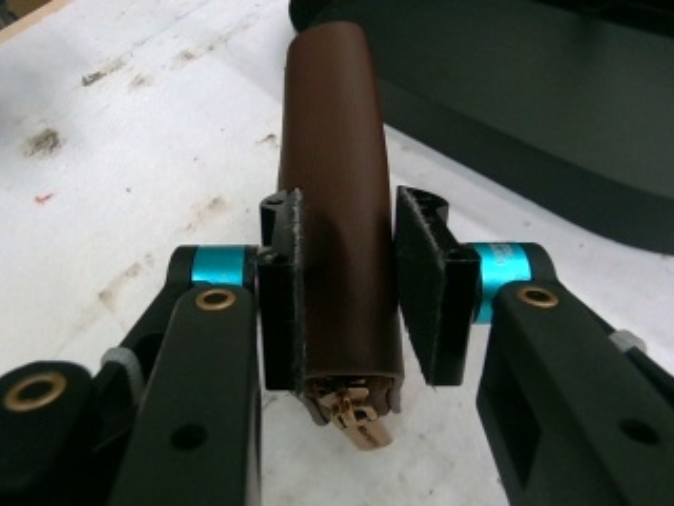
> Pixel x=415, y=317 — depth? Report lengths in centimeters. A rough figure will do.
10 cm.
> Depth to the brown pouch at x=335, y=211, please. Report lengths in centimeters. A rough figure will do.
12 cm.
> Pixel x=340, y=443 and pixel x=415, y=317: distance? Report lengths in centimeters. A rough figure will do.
8 cm.
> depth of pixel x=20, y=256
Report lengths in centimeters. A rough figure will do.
23 cm.
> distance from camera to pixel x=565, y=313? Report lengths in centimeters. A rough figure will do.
7 cm.
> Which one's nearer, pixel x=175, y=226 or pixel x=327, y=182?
Pixel x=327, y=182.
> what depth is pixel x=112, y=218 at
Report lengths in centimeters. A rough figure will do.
24 cm.
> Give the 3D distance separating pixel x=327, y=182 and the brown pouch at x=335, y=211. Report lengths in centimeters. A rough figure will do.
1 cm.
